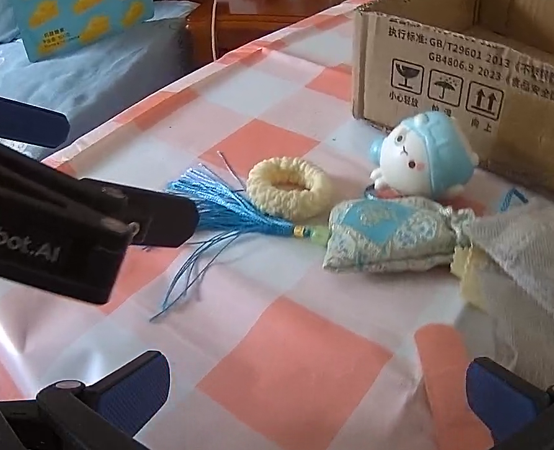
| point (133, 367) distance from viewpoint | 11.3 cm |
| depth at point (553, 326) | 15.2 cm |
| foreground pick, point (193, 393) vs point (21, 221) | Point (21, 221) |
